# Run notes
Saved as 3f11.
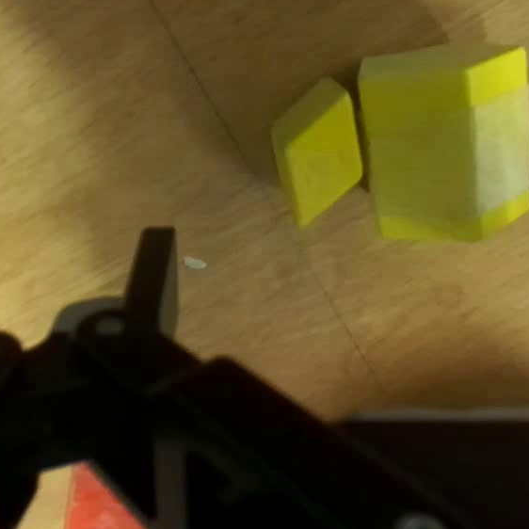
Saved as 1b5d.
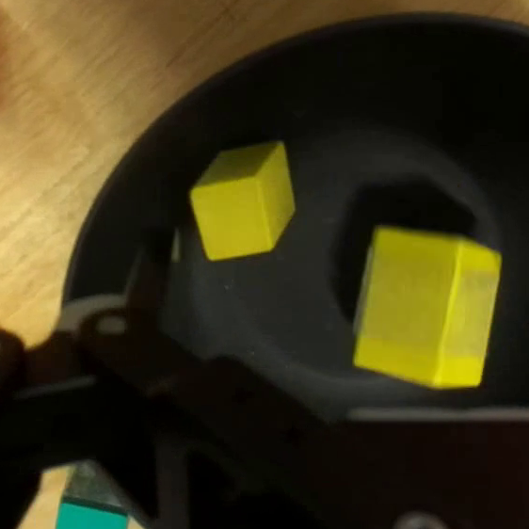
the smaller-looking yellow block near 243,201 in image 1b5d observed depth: 7 in.
